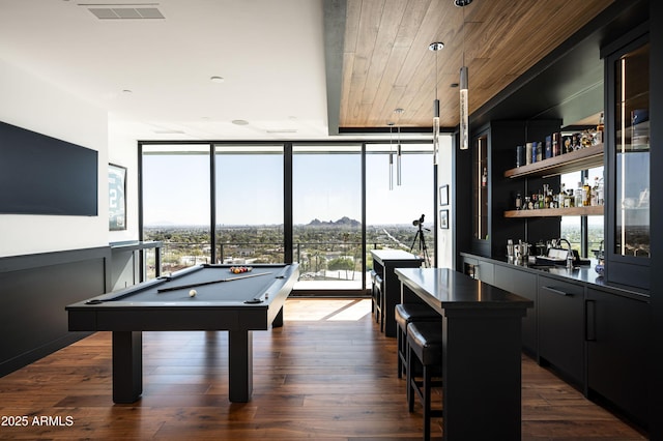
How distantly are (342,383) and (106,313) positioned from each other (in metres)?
1.79

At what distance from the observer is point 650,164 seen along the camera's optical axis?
6.91 feet

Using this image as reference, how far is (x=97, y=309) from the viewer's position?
7.58 feet

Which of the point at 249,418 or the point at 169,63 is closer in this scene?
the point at 249,418

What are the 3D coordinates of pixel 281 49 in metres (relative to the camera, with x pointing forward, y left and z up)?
(3.01, 0.42, 1.43)

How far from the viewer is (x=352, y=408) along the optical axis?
2.53 metres

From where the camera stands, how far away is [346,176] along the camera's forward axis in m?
6.42

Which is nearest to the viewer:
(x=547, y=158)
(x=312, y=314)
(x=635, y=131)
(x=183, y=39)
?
(x=635, y=131)

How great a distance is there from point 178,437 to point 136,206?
16.7ft

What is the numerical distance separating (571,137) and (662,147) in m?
1.62

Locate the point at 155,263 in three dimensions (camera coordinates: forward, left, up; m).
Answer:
(6.52, 3.17, -0.78)

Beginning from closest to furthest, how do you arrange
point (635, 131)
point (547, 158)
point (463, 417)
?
point (463, 417), point (635, 131), point (547, 158)

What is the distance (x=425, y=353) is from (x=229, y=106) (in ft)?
12.3

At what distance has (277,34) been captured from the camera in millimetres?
2764

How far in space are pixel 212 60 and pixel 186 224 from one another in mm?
3868

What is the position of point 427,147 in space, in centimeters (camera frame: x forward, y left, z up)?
(645, -171, 130)

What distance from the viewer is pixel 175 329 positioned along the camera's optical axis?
2.31m

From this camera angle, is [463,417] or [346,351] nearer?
[463,417]

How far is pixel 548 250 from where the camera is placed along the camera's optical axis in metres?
3.83

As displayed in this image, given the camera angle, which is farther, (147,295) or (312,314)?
(312,314)

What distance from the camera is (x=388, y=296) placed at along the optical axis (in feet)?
13.4

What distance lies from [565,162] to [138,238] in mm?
6450

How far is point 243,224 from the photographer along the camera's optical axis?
6430 mm
